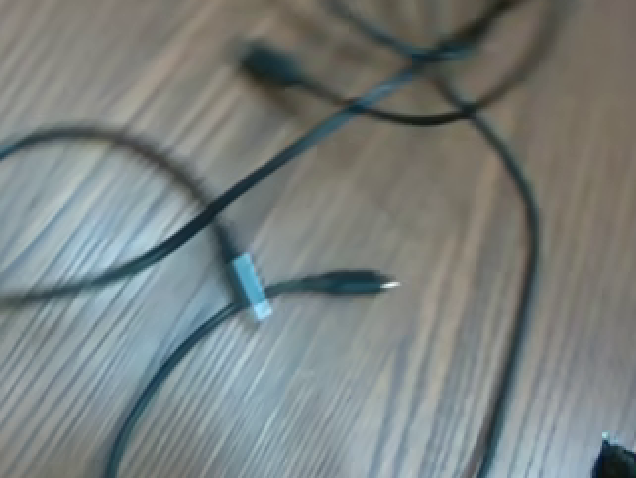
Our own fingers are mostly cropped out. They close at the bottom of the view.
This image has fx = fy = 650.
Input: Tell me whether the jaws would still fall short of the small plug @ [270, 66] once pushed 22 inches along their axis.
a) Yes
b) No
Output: b
